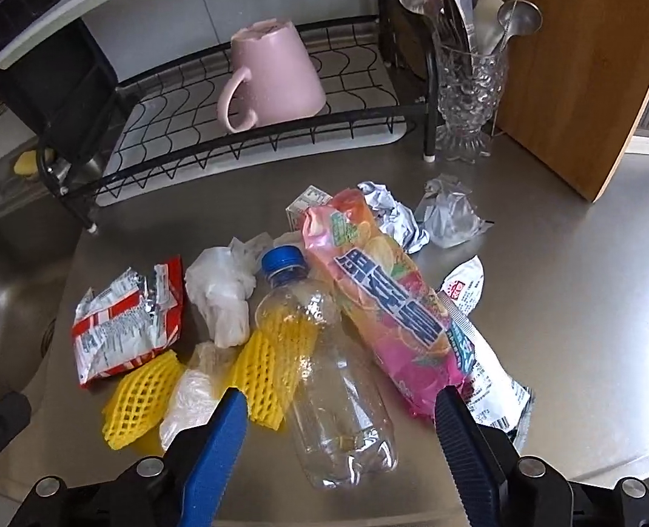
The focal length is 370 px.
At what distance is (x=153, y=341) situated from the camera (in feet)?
0.917

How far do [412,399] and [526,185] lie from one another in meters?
0.250

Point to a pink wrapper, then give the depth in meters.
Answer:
[388,317], 0.208 meters

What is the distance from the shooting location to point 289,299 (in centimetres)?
24.7

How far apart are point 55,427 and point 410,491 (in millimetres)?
333

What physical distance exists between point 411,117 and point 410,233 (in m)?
0.139

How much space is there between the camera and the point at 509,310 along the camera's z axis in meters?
0.265

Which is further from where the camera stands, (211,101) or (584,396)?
(211,101)

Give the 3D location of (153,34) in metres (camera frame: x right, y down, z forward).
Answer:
(-0.248, -0.341, 0.429)

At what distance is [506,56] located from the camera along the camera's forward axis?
0.260m

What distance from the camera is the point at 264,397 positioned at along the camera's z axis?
23.5 cm

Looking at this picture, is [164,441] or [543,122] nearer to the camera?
[164,441]

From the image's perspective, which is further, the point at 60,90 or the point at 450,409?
the point at 60,90

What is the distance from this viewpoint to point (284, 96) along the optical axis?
0.334 meters

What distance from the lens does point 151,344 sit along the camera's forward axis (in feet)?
0.917

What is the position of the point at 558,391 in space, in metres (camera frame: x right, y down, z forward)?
(0.173, 0.090, 0.224)

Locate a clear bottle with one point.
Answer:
(332,389)

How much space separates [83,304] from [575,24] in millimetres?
498

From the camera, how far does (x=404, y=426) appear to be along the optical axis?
0.234 meters
